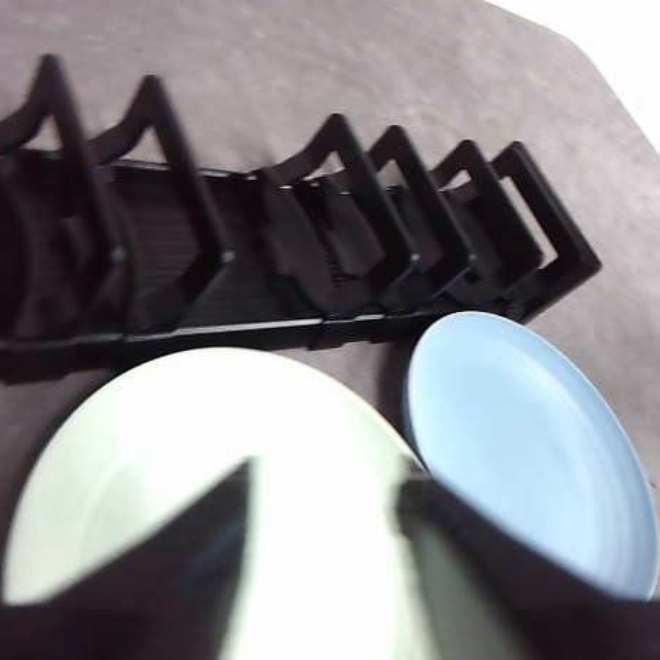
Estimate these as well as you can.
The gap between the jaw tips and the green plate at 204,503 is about 2.7 cm.
